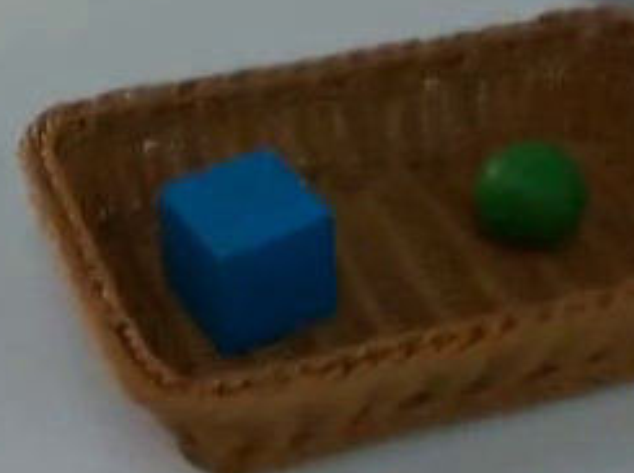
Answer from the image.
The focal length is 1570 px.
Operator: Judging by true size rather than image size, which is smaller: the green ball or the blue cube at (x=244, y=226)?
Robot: the green ball
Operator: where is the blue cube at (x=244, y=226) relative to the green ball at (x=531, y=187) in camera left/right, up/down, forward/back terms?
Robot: left by 11.3 cm, down by 1.6 cm, back by 4.9 cm
